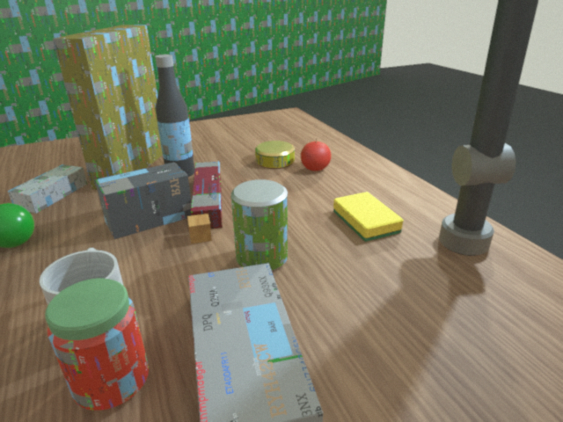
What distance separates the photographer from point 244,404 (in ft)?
1.147

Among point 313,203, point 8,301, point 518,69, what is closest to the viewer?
point 518,69

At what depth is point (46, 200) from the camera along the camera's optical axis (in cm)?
74.0

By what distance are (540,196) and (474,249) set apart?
2243mm

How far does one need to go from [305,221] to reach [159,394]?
36.1 centimetres

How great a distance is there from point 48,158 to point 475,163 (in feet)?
2.889

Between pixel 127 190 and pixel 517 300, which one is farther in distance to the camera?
pixel 127 190

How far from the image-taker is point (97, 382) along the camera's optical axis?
369 mm

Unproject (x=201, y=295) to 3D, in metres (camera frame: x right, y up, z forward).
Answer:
(-0.090, -0.096, 0.470)

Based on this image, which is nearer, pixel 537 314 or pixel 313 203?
pixel 537 314

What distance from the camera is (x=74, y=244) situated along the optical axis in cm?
63.9

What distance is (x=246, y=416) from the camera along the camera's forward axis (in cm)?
34.1

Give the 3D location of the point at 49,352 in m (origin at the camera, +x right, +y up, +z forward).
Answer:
(-0.252, -0.155, 0.454)

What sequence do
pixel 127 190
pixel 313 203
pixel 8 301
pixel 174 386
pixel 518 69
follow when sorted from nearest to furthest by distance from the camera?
pixel 174 386
pixel 518 69
pixel 8 301
pixel 127 190
pixel 313 203

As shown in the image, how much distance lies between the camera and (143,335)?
47.5 cm

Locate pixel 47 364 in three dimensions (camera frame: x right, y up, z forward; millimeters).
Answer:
(-248, -162, 441)

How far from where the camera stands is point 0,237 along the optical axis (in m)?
0.598

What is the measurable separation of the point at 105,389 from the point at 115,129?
20.62 inches

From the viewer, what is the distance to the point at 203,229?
629 mm

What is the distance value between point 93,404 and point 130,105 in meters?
0.588

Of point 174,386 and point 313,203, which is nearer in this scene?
point 174,386

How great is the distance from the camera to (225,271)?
50.9cm

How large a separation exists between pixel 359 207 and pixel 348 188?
0.121 meters
